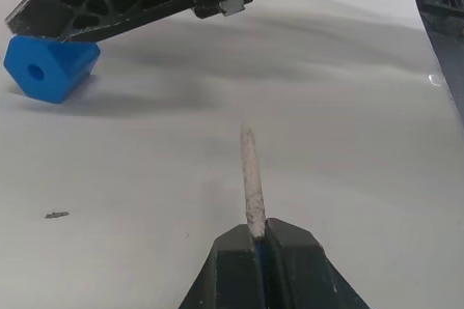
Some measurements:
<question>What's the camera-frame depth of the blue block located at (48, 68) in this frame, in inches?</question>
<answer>6.5 in</answer>
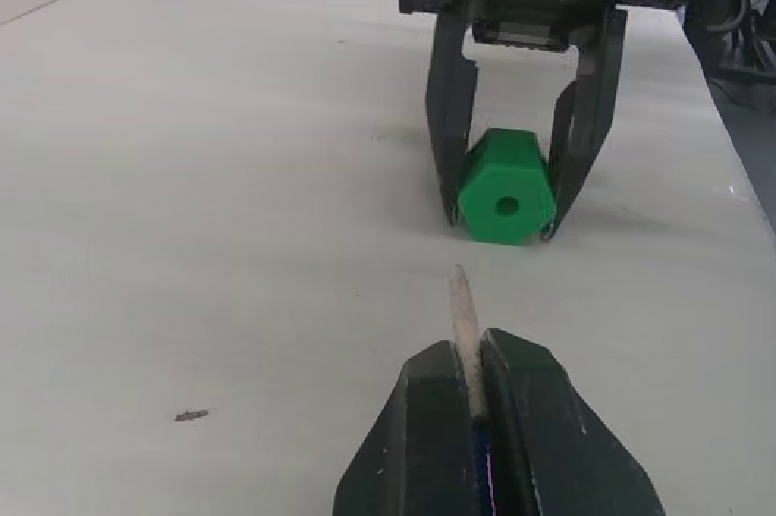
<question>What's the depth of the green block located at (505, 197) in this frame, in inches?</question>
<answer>7.1 in</answer>
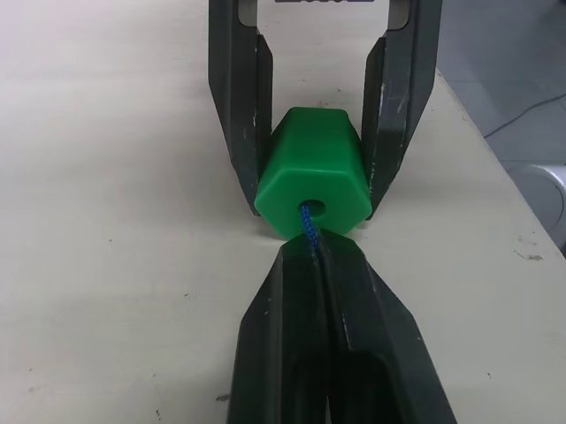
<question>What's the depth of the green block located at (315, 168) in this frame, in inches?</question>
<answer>3.4 in</answer>
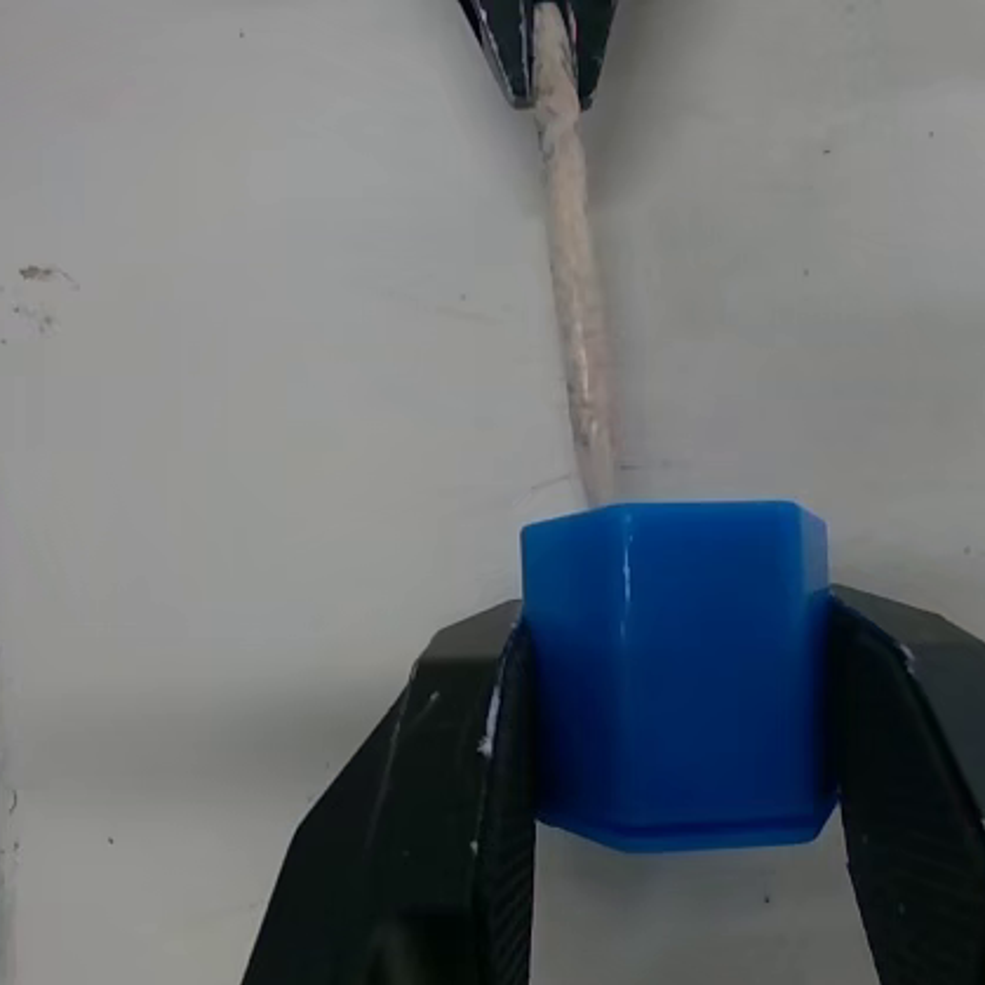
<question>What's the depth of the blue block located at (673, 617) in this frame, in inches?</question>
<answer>3.2 in</answer>
